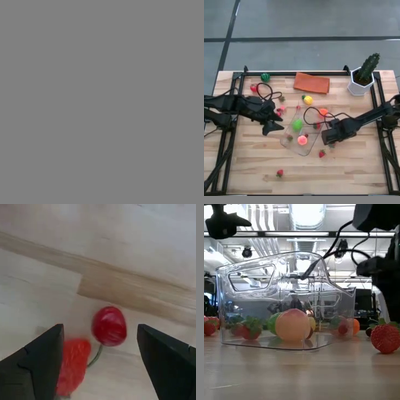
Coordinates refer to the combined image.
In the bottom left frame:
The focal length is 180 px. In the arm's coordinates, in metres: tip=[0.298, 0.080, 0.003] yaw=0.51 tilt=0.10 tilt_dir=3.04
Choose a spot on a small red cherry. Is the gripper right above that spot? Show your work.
Small red cherry: pixel (109, 325)
Where the gripper would land: (106, 332)
Gap right in the image ~ 0.002 m
Gap up in the image ~ 0.005 m
Image right, in the arm's axes = (cos(yaw), sin(yaw)) = (cos(0.51), sin(0.51)) = (0.873, 0.488)
Image up, in the arm's axes = (-sin(yaw), cos(yaw)) = (-0.488, 0.873)
Move = gap right * image right + gap up * image up = 0.002 * (0.873, 0.488) + 0.005 * (-0.488, 0.873) = (-0.001, 0.005) m
New position = tip + move = (0.298, 0.080) + (-0.001, 0.005) = (0.297, 0.085) m
Distance to move = sqrt((-0.001)**2 + 0.005**2) = 0.005 m
Lined up (within 0.02 m)? 0.005 < 0.02, so yes
